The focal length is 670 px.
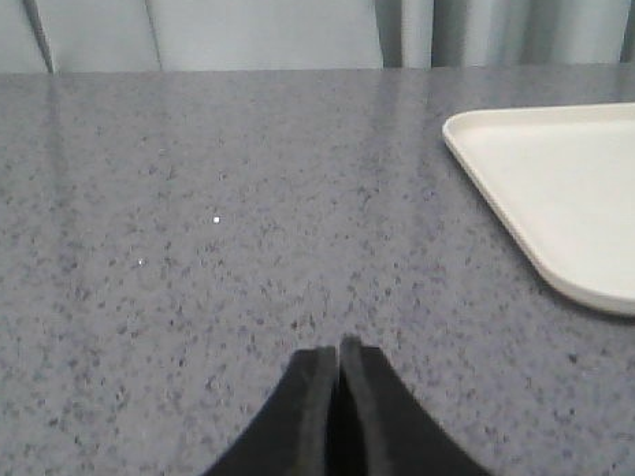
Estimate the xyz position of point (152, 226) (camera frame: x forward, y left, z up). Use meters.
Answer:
(0.329, 0.080, 0.006)

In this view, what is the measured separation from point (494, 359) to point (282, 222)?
0.133 m

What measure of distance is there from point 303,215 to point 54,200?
0.429ft

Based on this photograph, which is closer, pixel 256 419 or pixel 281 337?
pixel 256 419

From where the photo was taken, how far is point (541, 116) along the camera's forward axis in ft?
1.429

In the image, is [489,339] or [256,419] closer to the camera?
[256,419]

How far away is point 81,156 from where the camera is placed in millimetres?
406

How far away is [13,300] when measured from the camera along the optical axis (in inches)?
10.80

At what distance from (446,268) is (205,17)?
0.352 m

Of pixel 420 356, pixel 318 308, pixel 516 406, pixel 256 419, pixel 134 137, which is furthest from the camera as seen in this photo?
pixel 134 137

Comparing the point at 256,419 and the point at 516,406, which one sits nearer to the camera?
the point at 256,419

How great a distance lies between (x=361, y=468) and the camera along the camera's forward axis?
8.3 centimetres

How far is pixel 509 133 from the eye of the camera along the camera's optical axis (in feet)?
1.412

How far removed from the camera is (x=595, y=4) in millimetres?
570

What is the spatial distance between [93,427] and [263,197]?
16.9cm

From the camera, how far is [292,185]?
1.210 ft

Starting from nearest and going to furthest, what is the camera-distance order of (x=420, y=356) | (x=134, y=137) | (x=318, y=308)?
(x=420, y=356), (x=318, y=308), (x=134, y=137)

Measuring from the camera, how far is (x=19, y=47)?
0.550 m

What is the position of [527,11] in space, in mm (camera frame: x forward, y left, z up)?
(595, -187, 201)

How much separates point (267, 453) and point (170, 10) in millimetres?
521

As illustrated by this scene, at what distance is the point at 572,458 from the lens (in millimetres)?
198

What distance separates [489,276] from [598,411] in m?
0.082

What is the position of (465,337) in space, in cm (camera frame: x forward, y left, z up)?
(24.9, -5.5, -3.7)
